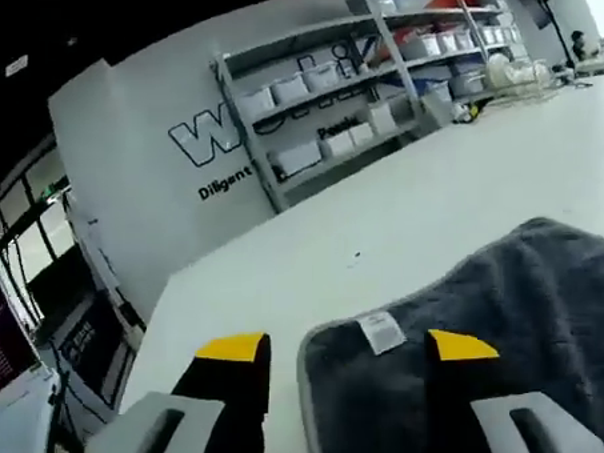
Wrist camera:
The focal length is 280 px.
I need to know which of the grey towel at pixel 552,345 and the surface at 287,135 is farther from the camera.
The surface at 287,135
